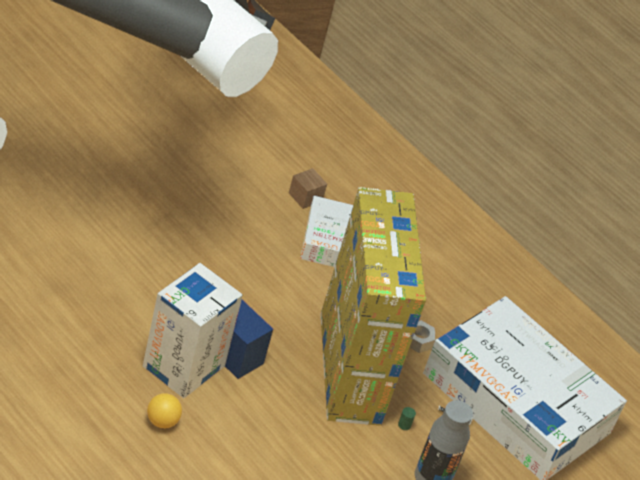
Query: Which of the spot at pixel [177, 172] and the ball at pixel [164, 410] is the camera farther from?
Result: spot at pixel [177, 172]
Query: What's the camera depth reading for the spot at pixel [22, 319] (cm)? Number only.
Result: 205
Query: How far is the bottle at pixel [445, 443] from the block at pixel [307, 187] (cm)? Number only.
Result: 45
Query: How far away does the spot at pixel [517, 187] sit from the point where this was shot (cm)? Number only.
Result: 359
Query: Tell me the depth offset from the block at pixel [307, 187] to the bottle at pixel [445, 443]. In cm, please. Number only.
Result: -31
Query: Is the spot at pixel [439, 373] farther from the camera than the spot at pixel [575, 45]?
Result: No
